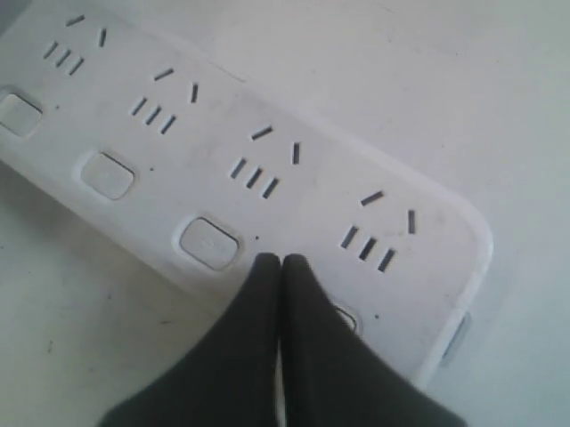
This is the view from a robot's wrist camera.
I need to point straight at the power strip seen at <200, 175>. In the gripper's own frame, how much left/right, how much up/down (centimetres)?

left 2.4, then up 3.2

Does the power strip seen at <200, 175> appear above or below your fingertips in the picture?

above

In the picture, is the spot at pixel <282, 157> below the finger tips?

no

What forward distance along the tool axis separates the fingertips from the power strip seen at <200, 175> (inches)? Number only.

0.9

